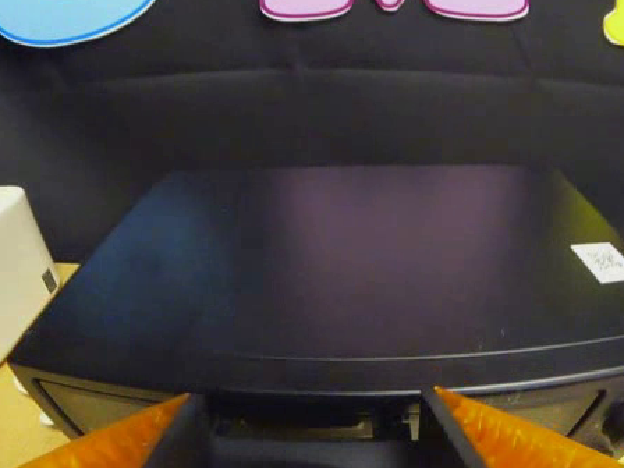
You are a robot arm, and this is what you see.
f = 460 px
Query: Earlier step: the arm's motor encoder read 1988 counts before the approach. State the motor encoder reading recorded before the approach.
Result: 1988 counts
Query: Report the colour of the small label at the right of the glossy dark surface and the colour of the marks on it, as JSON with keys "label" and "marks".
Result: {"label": "white", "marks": "black"}
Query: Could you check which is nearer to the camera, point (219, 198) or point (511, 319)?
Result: point (511, 319)
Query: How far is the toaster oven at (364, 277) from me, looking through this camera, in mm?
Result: about 213 millimeters
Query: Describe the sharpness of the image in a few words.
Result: Somewhat soft and slightly grainy
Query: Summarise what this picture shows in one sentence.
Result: A gripper with orange fingers is in front of a boxy appliance with a shiny dark top, with a black backdrop bearing colourful cut-out shapes behind it and a white object at the left.
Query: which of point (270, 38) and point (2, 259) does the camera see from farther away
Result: point (270, 38)
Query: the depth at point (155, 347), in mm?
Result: about 175 millimeters
